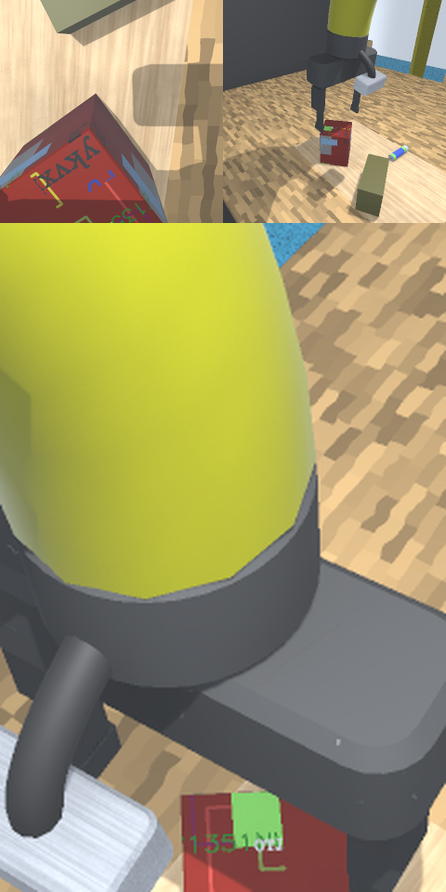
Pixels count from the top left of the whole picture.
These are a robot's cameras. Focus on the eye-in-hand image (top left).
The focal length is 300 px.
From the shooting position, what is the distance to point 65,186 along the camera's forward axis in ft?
0.482

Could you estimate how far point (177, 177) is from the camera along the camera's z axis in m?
0.245

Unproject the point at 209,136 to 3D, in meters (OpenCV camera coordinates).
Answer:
(0.075, 0.019, 0.237)

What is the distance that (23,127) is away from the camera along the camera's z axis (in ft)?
0.764

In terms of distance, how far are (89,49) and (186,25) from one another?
7.0 centimetres

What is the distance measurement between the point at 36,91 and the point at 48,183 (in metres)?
0.098

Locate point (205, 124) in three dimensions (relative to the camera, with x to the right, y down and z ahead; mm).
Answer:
(71, 10, 235)

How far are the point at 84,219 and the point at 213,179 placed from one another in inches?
5.27

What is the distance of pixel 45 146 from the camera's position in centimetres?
17.1

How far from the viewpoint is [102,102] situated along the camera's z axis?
22.9 cm

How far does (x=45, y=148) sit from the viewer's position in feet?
0.539

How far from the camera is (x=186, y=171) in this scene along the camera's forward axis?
0.244 m

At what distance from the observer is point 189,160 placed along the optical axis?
24.2cm
